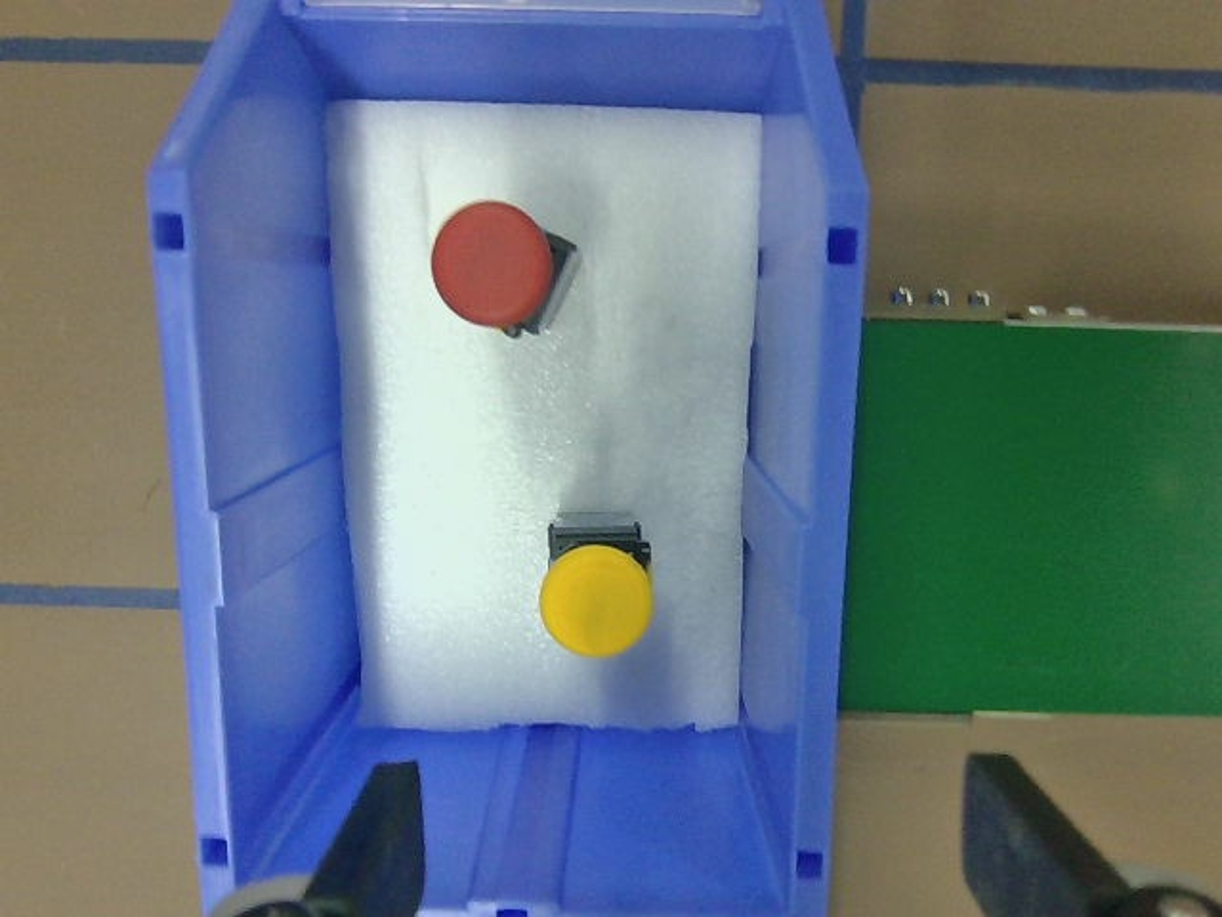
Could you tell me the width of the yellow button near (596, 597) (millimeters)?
38
